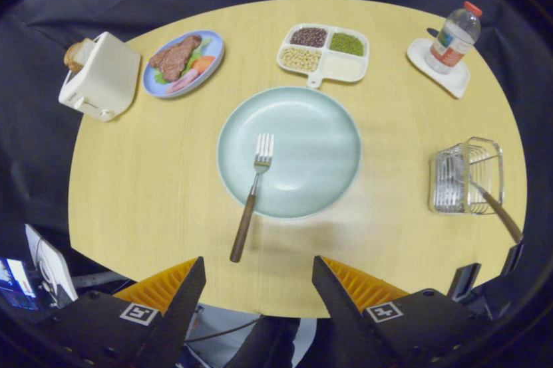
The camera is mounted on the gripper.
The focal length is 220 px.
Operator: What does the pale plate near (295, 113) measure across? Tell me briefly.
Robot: Maybe 20.6 centimetres.
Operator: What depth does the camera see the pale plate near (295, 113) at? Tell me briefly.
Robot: Somewhere near 31.5 centimetres.
